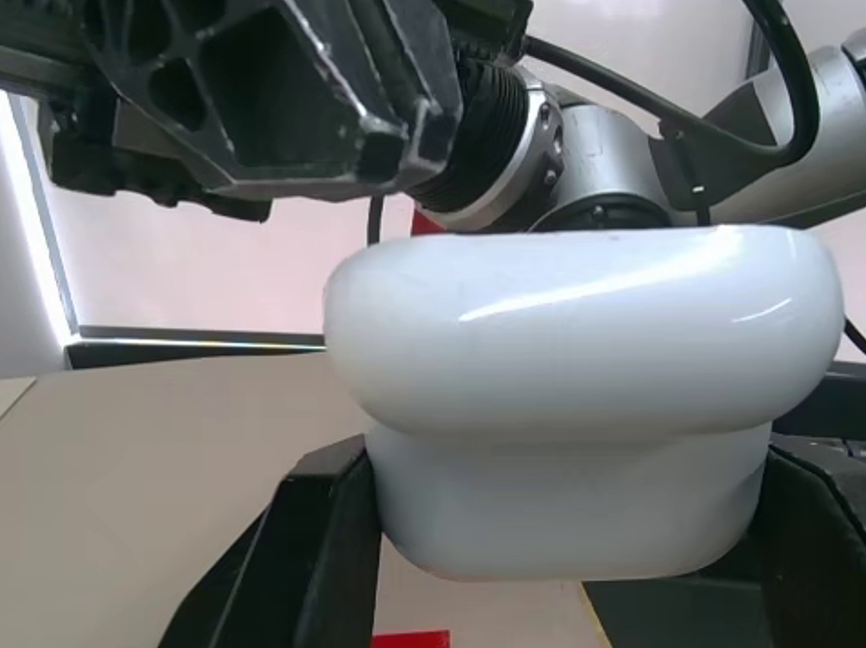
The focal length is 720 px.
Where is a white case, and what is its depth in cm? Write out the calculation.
Pixel: (581, 418)
Edges: (364, 413), (804, 398)
Apparent size = √((804 − 364)² + (413 − 398)²) = 440 px
Real size ≈ 4.6 cm
Distance from the camera = focal length × real size ÷ apparent size = 720 × 4.6 ÷ 440 = 7.5 cm
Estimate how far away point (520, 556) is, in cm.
9.1
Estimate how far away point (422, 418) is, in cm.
7.3
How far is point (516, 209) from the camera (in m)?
0.256
